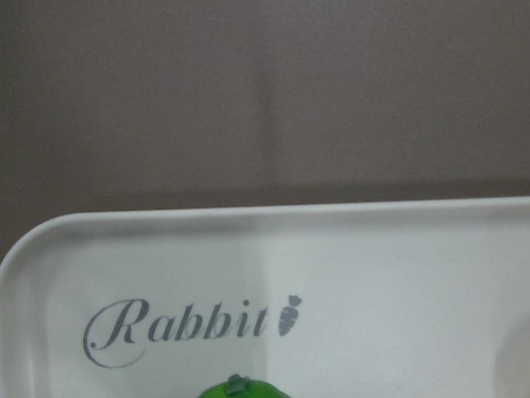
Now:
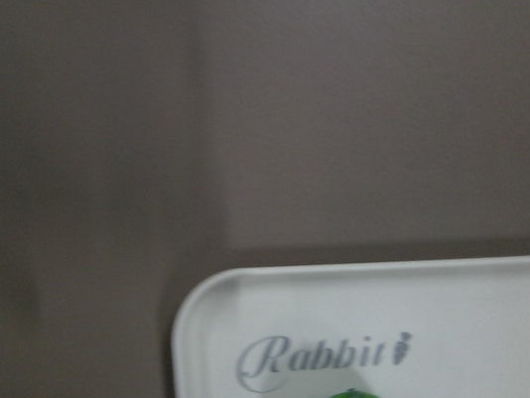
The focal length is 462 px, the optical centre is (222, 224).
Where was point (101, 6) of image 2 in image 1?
out of view
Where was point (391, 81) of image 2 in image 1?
out of view
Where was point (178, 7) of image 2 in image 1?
out of view
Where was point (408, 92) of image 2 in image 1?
out of view
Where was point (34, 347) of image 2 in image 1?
out of view
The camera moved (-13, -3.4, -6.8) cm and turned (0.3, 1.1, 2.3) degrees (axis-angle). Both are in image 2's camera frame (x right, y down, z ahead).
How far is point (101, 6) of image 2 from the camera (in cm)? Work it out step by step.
Same point in image 1: out of view, so can't triangulate
Depth ≈ 22.7 cm
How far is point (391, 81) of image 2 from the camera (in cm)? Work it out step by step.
Same point in image 1: out of view, so can't triangulate
Depth ≈ 24.3 cm
